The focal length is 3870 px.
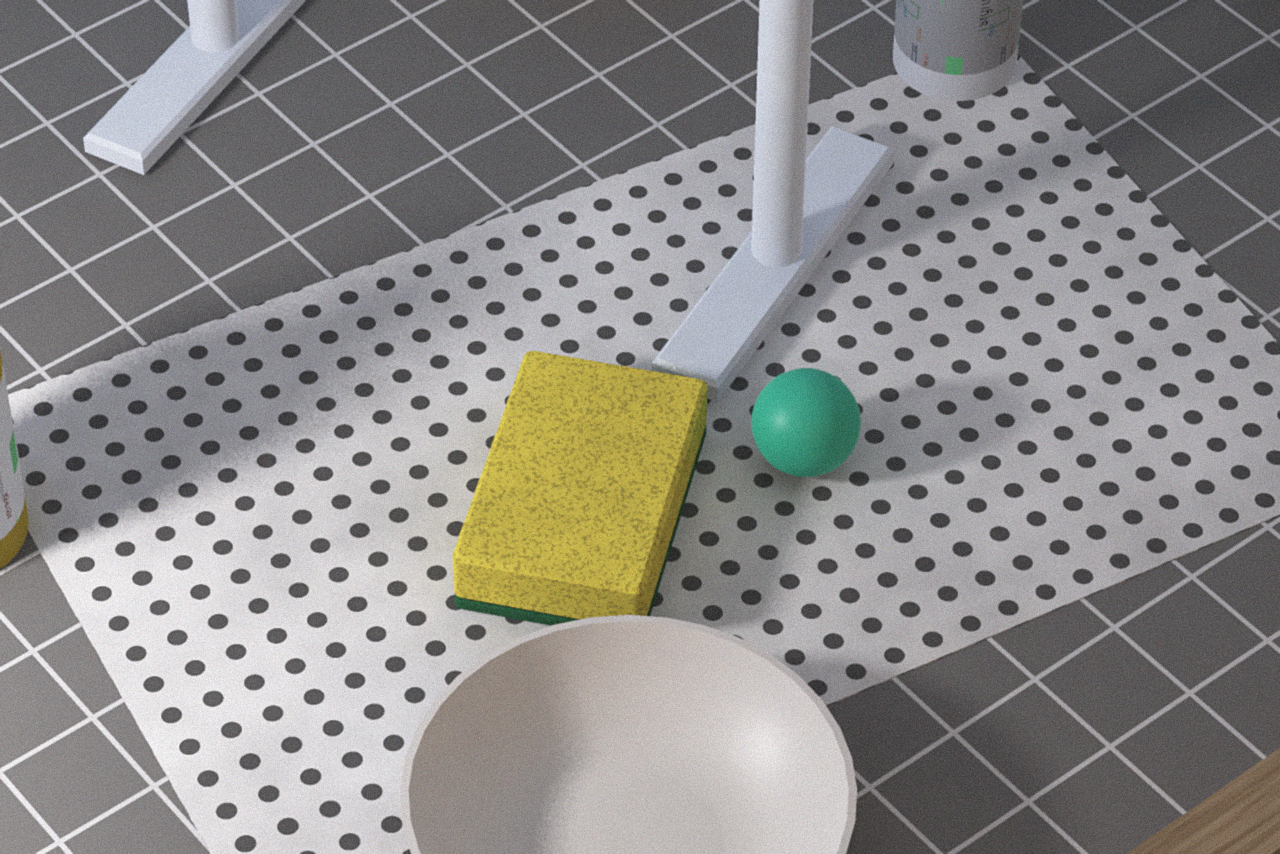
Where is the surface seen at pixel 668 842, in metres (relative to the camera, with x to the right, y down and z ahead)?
(0.010, 0.150, 1.397)

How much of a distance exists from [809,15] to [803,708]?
27.7cm

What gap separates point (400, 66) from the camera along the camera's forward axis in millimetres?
1690

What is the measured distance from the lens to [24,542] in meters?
1.50

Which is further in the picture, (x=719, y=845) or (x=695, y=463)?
(x=695, y=463)

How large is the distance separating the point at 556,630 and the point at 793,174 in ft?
0.78

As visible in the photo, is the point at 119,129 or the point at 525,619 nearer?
the point at 525,619

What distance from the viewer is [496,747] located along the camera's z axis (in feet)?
4.63

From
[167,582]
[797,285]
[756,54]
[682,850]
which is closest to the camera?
[682,850]

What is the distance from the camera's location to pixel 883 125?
5.460ft

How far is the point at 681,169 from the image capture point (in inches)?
64.76

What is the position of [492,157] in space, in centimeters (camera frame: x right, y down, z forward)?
(-6.3, -11.5, 165.1)

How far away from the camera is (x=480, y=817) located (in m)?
1.40

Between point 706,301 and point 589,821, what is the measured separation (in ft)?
0.86

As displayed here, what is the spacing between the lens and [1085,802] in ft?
4.64

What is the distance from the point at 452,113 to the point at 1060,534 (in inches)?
13.56

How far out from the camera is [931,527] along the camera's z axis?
1.51 meters

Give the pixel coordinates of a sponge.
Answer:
(580, 492)
